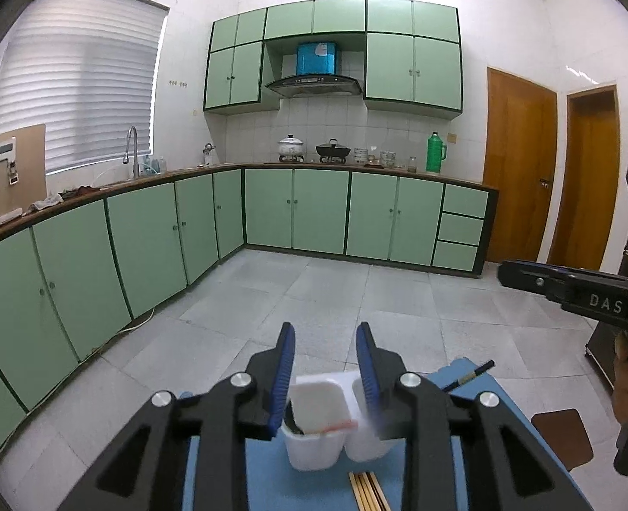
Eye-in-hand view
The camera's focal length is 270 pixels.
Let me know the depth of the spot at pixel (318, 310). 154 cm.
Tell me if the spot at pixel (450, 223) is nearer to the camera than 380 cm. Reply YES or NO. YES.
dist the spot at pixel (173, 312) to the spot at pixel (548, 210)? 352 cm.
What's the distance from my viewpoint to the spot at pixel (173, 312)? 142 cm.
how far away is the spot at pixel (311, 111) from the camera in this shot 238 cm.
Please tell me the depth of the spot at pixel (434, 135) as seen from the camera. 177 cm.
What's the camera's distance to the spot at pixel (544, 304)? 153 cm.
